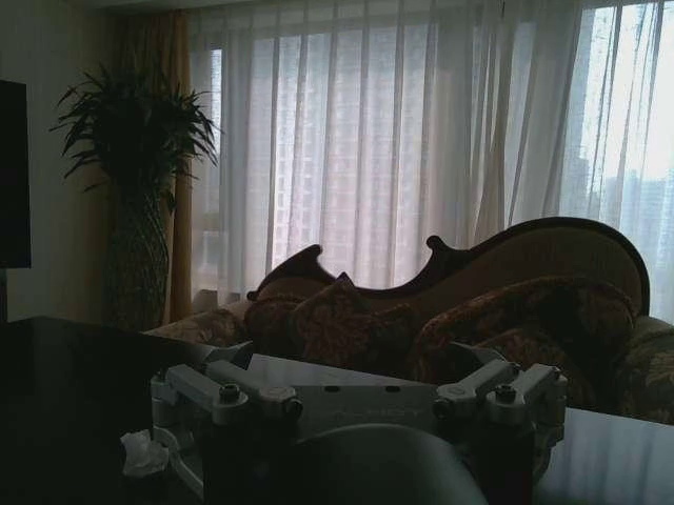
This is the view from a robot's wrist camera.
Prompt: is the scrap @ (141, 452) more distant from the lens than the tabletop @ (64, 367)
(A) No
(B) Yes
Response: A

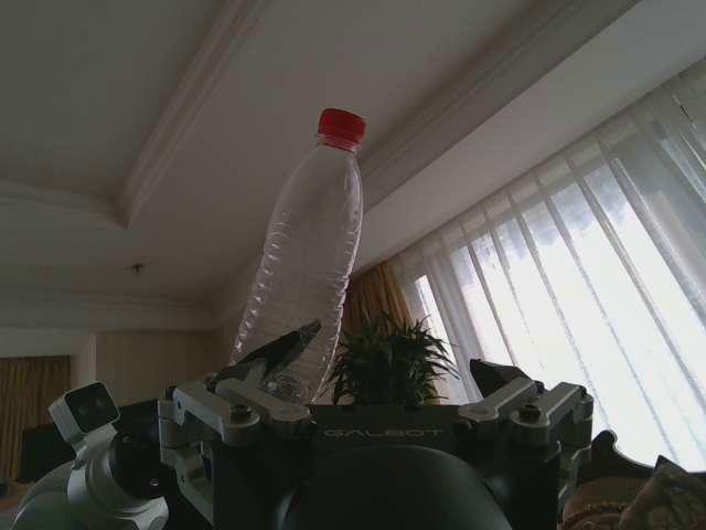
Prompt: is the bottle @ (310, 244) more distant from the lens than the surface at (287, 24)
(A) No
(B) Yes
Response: A

